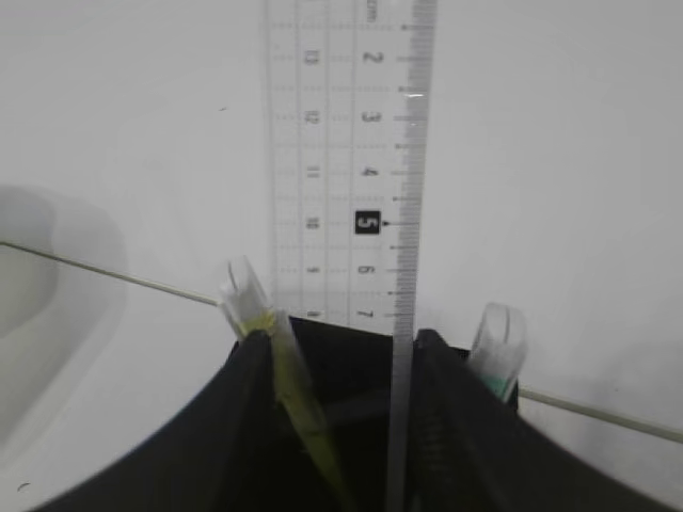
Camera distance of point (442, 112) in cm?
38.7
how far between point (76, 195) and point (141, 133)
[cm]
7.3
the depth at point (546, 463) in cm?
6.9
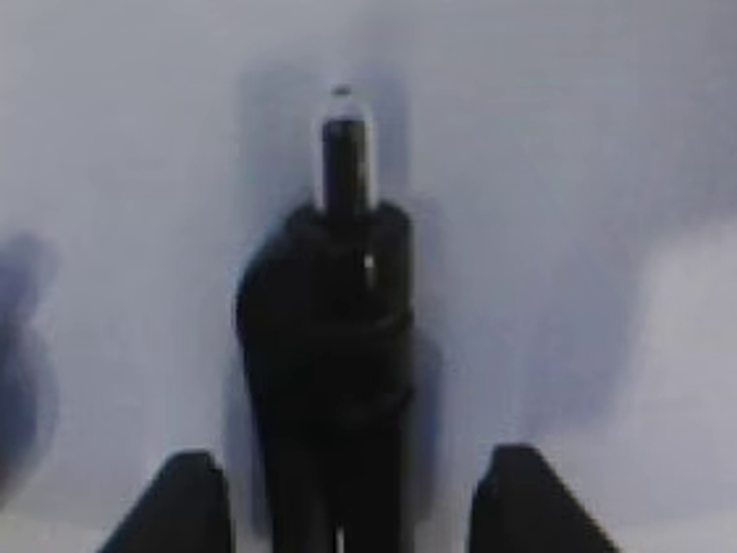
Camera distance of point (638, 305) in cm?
12.0
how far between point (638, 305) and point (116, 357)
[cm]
4.9
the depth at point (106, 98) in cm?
11.1
